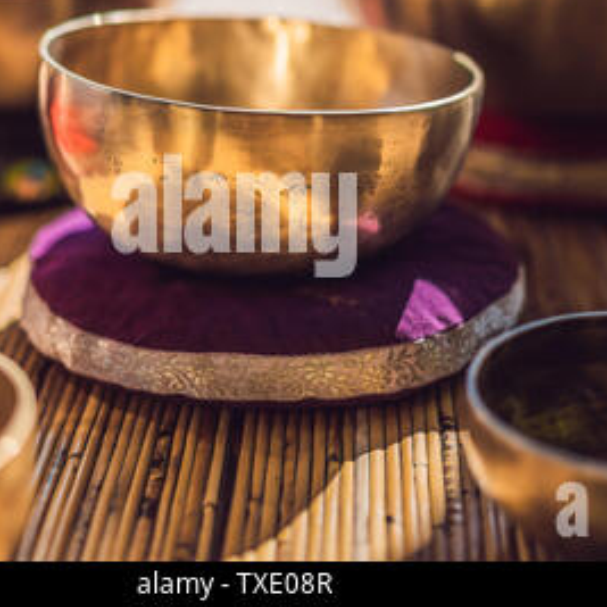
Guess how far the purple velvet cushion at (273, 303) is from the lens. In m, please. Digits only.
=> 0.698
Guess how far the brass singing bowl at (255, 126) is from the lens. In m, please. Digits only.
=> 0.672
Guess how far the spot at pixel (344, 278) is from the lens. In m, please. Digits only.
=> 0.713
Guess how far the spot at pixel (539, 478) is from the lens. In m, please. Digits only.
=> 0.575
